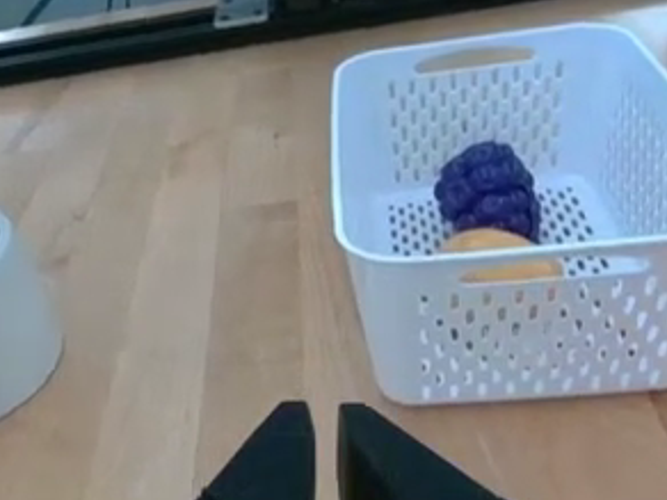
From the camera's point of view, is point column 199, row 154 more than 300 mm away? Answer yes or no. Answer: yes
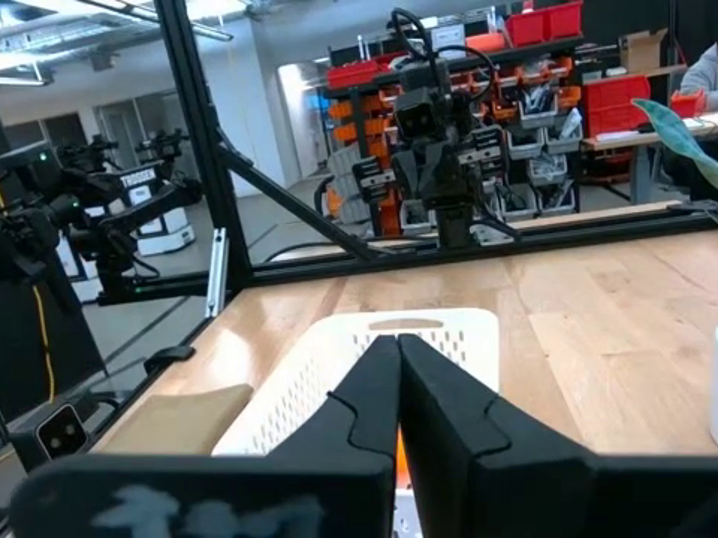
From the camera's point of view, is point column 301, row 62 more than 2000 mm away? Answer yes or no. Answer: yes
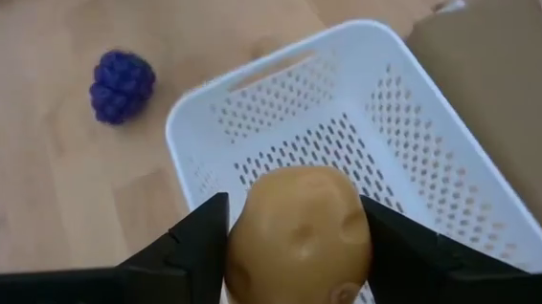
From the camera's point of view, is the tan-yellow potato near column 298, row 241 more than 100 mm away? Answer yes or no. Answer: no
